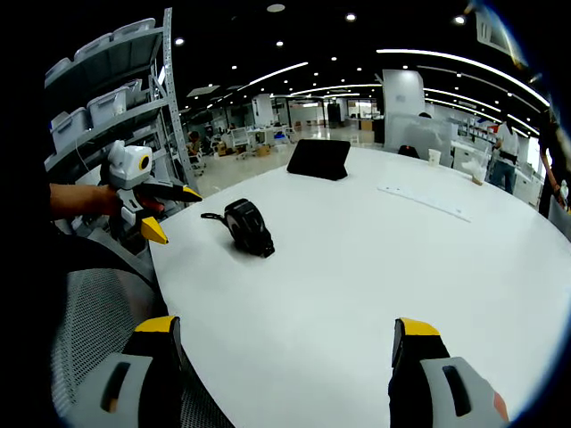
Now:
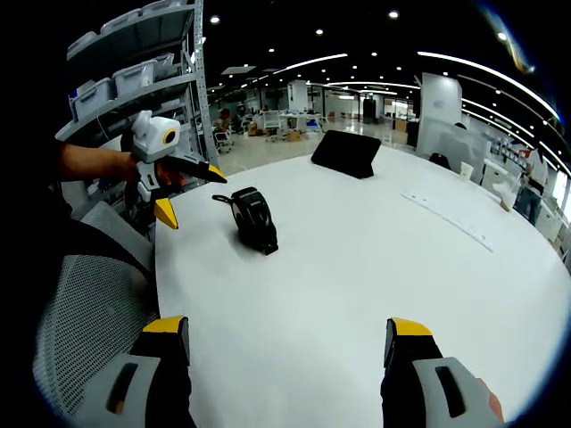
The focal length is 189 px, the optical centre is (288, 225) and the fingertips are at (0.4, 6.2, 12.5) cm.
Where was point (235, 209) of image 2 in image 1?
[229, 220]
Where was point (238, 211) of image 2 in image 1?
[234, 222]
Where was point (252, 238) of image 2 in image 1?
[250, 244]
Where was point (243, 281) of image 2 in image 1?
[243, 286]
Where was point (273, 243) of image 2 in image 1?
[270, 246]
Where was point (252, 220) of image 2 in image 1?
[249, 227]
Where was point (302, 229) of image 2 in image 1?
[292, 232]
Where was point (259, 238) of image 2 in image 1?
[256, 243]
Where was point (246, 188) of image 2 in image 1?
[238, 200]
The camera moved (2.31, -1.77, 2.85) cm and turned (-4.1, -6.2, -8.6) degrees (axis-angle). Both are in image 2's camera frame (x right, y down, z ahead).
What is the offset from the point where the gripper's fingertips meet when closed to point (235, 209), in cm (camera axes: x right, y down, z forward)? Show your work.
Match in image 1: (229, 220)
Lens distortion: small
Without the rotation = (229, 220) rotated by (4.1, 6.2, 8.6) degrees = (253, 200)
Shift in x = 253 − 235 = 18 px
Pixels from centre = 253 − 288 = -35 px
Depth = (focal length × move right − pixels from centre × move ahead) ÷ shift = (189 × 2.31 − (-35) × 2.85) ÷ 18 = (436.59 − (-99.75)) ÷ 18 = 536.34 ÷ 18 = 29.8 cm
Right of the camera ≈ -8.6 cm
Down from the camera ≈ -2.7 cm
Offset = (right, down, depth) − fingertips = (-8.6, -2.7, 29.8) − (0.4, 6.2, 12.5) = (-9.0, -8.9, 17.3) cm
Between the fingers? no
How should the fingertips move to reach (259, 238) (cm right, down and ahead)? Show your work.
Match in image 1: (256, 243)
Lens distortion: small
Without the rotation = (256, 243) rotated by (4.1, 6.2, 8.6) degrees = (275, 226)
Shift in x = 275 − 259 = 16 px
Pixels from centre = 275 − 288 = -13 px
Depth = (focal length × move right − pixels from centre × move ahead) ÷ shift = (189 × 2.31 − (-13) × 2.85) ÷ 16 = (436.59 − (-37.05)) ÷ 16 = 473.64 ÷ 16 = 29.6 cm
Right of the camera = (x − centre x) × depth ÷ focal length = (259 − 288) × 29.6 ÷ 189 = -4.5 cm
Down from the camera = (y − centre y) × depth ÷ focal length = (238 − 225) × 29.6 ÷ 189 = 2.0 cm
Offset = (right, down, depth) − fingertips = (-4.5, 2.0, 29.6) − (0.4, 6.2, 12.5) = (-4.9, -4.2, 17.1) cm
Between the fingers? no
